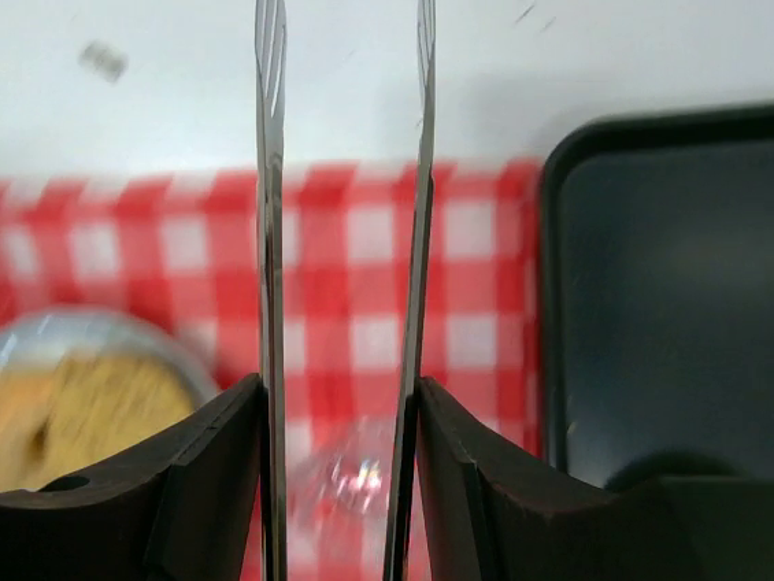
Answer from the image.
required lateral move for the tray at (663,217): Right
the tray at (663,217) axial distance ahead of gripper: 15.4 cm
